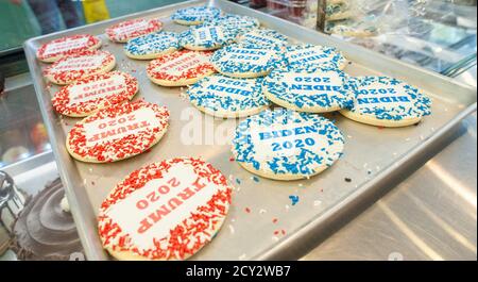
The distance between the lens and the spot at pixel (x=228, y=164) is 380 mm.
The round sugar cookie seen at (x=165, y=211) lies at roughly 326 mm from the camera.
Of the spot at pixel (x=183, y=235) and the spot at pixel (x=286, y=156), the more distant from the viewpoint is the spot at pixel (x=286, y=156).
